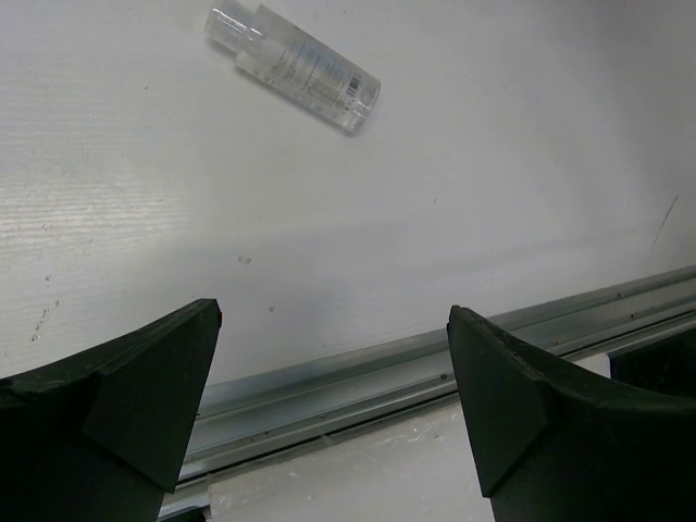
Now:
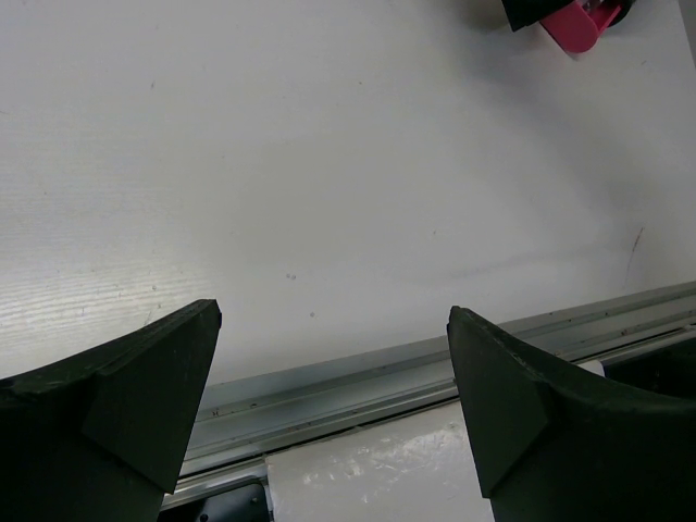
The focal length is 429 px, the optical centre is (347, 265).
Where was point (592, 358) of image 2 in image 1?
[597, 347]
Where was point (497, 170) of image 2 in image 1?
[519, 118]
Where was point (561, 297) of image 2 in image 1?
[574, 279]
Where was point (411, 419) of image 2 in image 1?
[389, 427]
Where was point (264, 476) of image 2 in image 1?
[207, 506]
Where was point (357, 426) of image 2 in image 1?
[324, 436]
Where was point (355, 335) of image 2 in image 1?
[326, 331]
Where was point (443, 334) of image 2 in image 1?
[434, 329]
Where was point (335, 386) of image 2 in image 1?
[300, 390]
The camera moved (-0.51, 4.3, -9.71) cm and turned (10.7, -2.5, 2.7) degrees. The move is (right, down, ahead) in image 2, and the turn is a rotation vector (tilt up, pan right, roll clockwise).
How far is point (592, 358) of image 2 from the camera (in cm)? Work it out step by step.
In image 1: (597, 347)
Lens distortion: small
Without the rotation = (597, 347) rotated by (-10.7, 2.5, -2.7) degrees = (643, 424)
Parallax in y = 424 − 358 = 66 px
Pixels from centre = 424 − 265 = 159 px
Depth = (focal length × move down − pixels from centre × move ahead) / parallax = (429 × 4.3 − 159 × (-9.71)) / 66 = (1844.7 − (-1543.89)) / 66 = 3388.59 / 66 = 51.3 cm
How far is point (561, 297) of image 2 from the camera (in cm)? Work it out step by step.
In image 1: (574, 279)
Lens distortion: small
Without the rotation = (574, 279) rotated by (-10.7, 2.5, -2.7) degrees = (606, 350)
Parallax in y = 350 − 297 = 53 px
Pixels from centre = 350 − 265 = 85 px
Depth = (focal length × move down − pixels from centre × move ahead) / parallax = (429 × 4.3 − 85 × (-9.71)) / 53 = (1844.7 − (-825.35)) / 53 = 2670.05 / 53 = 50.4 cm
